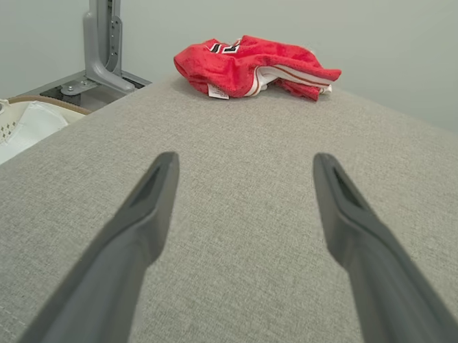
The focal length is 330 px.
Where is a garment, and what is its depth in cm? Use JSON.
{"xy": [239, 66], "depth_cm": 39.7}
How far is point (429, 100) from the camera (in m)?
0.749
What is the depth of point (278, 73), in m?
0.431
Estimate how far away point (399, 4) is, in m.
0.691
